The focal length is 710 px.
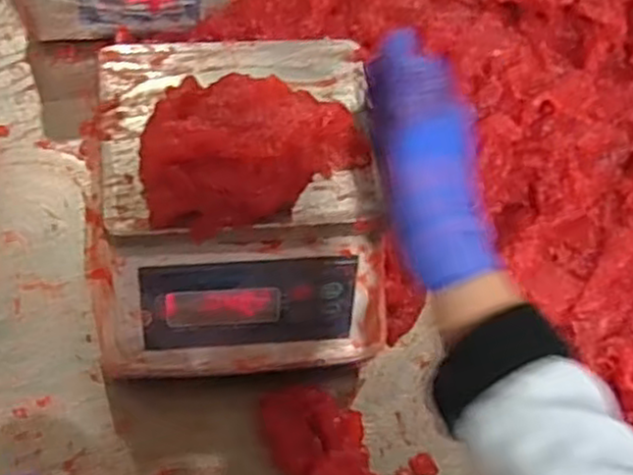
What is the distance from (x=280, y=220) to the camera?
19.85 inches

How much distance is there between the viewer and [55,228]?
2.086 feet

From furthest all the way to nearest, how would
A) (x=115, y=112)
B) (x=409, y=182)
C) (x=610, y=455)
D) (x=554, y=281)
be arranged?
(x=554, y=281) > (x=115, y=112) > (x=409, y=182) > (x=610, y=455)

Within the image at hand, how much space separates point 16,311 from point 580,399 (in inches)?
17.60

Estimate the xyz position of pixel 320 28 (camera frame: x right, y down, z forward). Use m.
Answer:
(-0.001, -0.200, 0.734)

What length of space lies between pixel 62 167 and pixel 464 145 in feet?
1.289

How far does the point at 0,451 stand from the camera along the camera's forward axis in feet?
1.723

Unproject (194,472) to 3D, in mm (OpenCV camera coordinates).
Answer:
(-98, 188, 544)

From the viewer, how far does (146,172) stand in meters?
0.482

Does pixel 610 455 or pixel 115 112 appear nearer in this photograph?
pixel 610 455

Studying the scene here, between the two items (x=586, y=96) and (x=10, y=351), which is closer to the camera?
(x=10, y=351)

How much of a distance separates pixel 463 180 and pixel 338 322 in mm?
170

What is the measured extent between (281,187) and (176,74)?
0.148m

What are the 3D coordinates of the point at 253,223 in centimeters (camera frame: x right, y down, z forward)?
(-4.5, -0.8, 49.0)

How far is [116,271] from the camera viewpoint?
509mm

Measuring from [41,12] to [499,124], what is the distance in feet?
1.454

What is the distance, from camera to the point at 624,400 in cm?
62.9

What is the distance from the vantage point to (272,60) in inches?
22.75

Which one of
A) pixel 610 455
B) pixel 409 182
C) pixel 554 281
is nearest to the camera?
pixel 610 455

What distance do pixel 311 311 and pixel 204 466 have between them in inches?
5.95

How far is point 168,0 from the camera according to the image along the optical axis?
0.718 meters

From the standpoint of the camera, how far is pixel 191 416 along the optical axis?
1.858 ft

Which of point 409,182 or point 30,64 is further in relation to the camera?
point 30,64
